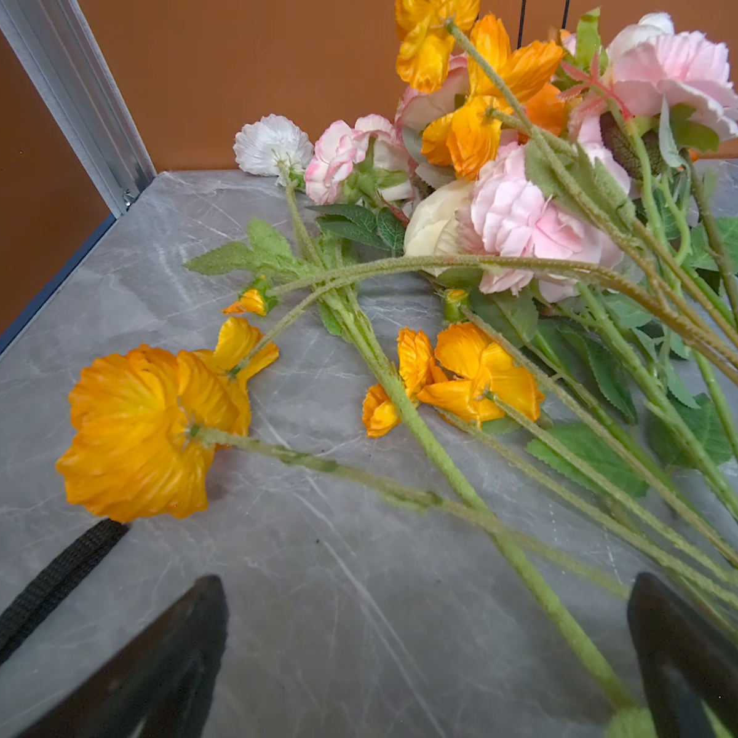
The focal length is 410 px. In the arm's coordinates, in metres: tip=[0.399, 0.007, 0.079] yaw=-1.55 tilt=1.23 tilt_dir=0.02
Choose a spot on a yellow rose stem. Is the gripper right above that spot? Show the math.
Yellow rose stem: at (355, 324)
Spot straight below the gripper: (427, 662)
Gap right in the picture ≈ -0.036 m
Gap up in the picture ≈ 0.133 m
Picture right, in the arm's axes = (cos(yaw), sin(yaw)) = (cos(-1.55), sin(-1.55)) = (0.021, -1.000)
Picture up, in the arm's axes = (-sin(yaw), cos(yaw)) = (1.000, 0.021)
Move = gap right × picture right + gap up × picture up = -0.036 × (0.021, -1.000) + 0.133 × (1.000, 0.021) = (0.132, 0.039) m
Goal = tip + move = (0.399, 0.007) + (0.132, 0.039) = (0.531, 0.046) m
Length of the move = √(0.132² + 0.039²) = 0.138 m
Lined up (within 0.02 m)? 0.138 ≥ 0.02, so no
